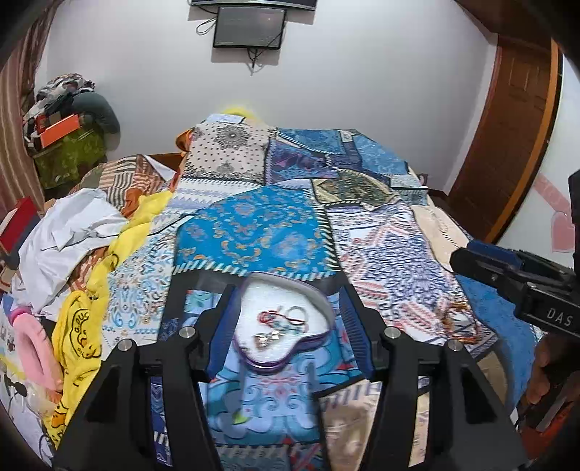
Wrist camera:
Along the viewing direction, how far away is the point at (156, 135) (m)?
1.226 m
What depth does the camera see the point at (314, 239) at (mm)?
322 mm
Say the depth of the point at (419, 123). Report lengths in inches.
57.0 in
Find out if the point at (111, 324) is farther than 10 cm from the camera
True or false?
true
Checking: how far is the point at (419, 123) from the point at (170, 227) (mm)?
1912 mm
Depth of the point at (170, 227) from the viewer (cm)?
29.9 cm
